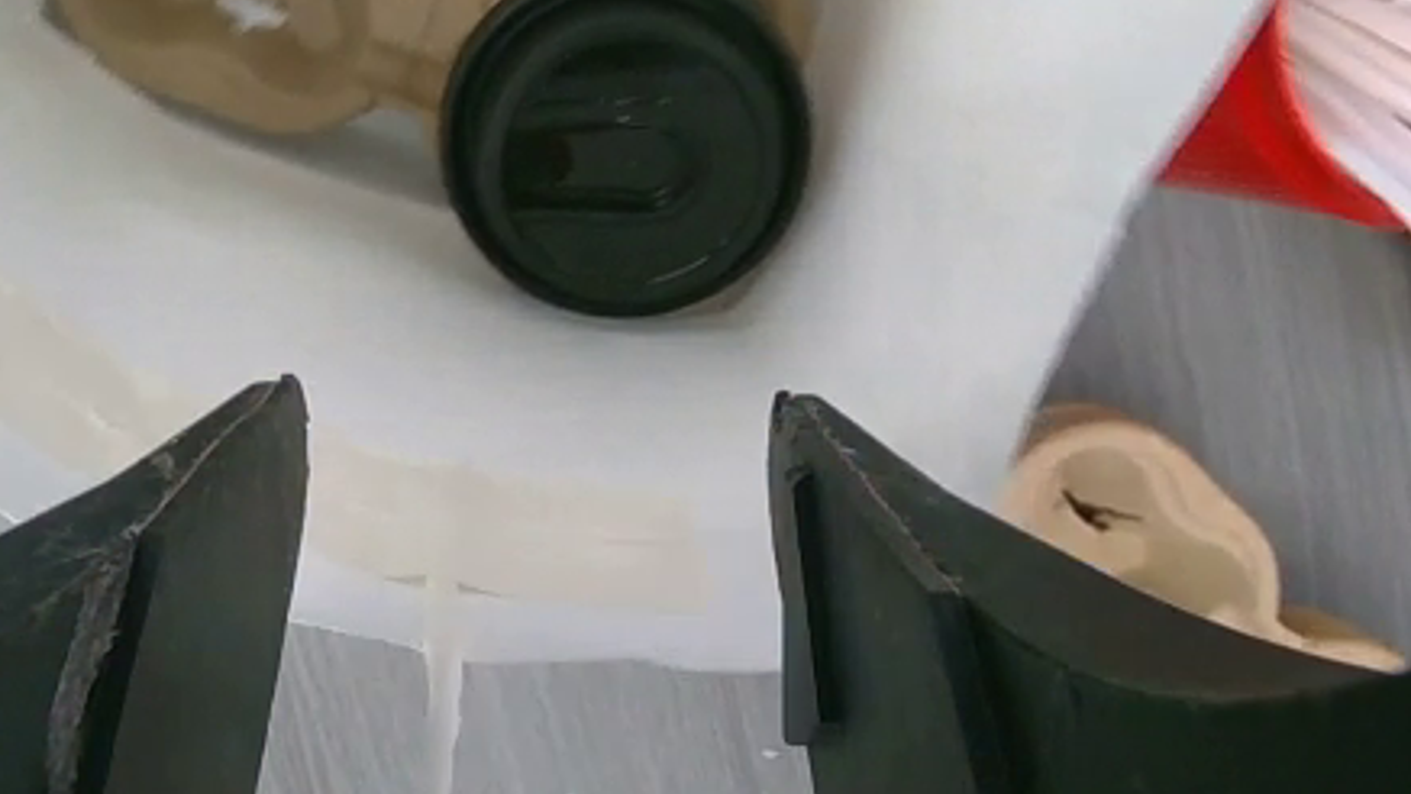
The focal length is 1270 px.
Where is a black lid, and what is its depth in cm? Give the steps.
Pixel: (628, 111)
Opposite edges: (443, 135), (808, 135)
Size in pixels = 808 − 443 = 365 px
Actual size ≈ 8.4 cm
Depth = focal length × actual size / size in pixels = 1270 × 8.4 / 365 = 29.2 cm
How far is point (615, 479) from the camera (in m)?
0.21
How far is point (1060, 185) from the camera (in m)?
0.18
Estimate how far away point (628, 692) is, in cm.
44.8
